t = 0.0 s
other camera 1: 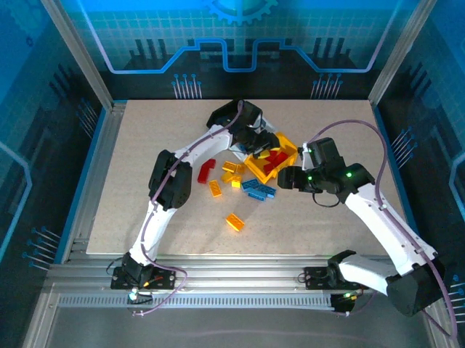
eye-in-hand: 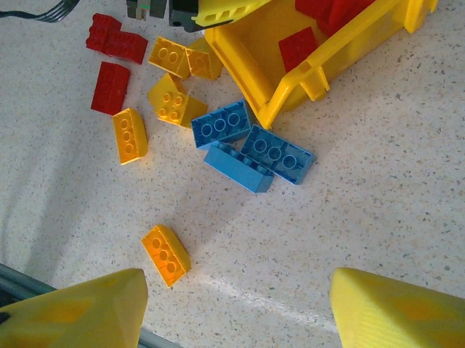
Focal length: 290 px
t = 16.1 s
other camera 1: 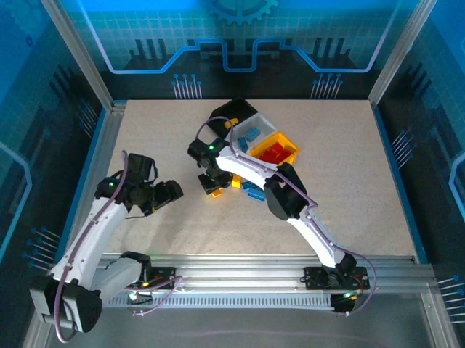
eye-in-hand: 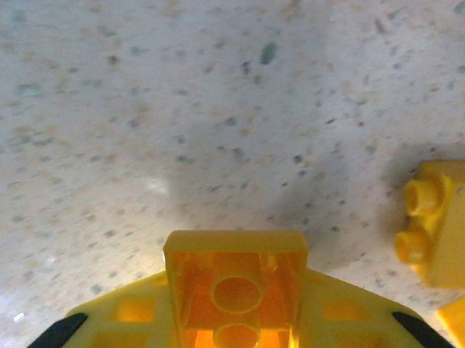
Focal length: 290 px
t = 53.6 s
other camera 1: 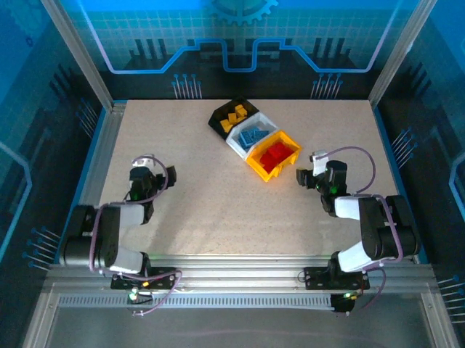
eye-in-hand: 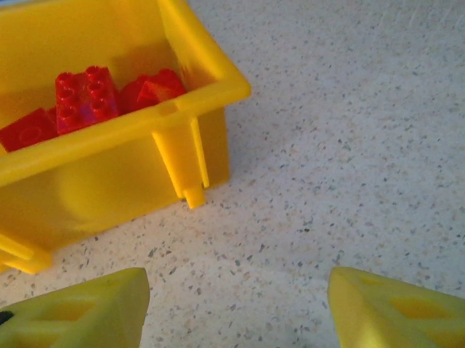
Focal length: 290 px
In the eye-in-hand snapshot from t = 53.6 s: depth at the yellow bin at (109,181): 12.5 cm
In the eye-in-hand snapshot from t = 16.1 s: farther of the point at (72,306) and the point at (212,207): The point at (72,306)
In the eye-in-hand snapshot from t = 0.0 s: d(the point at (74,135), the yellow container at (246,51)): 29.6 cm
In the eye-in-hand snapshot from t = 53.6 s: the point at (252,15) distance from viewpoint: 29.6 cm
